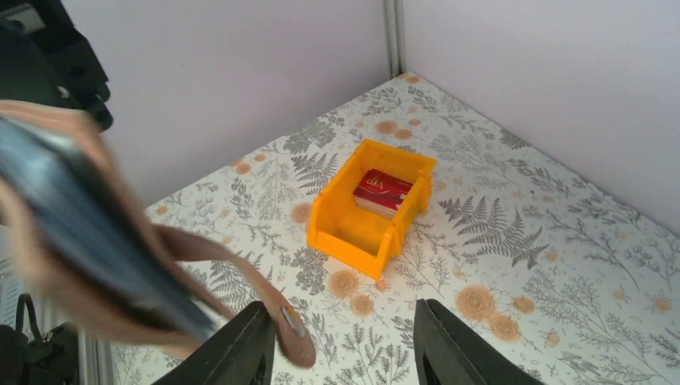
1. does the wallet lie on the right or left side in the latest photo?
Left
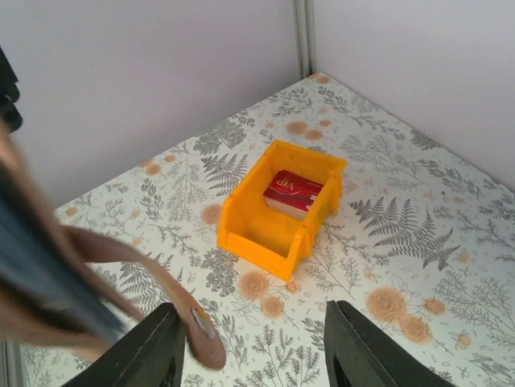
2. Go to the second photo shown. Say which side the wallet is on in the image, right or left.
Left
